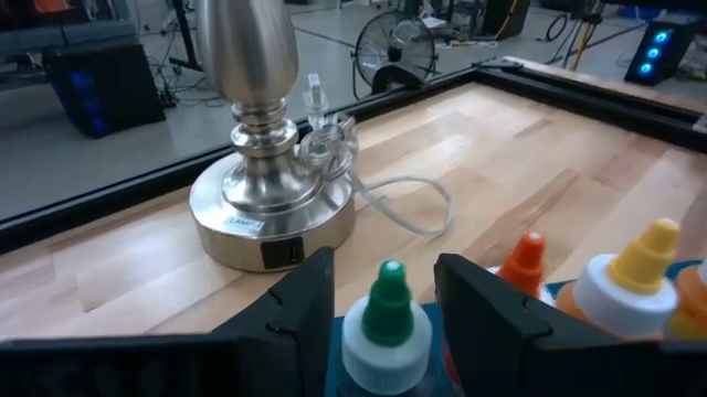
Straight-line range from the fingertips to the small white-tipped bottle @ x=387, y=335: 0.9in.
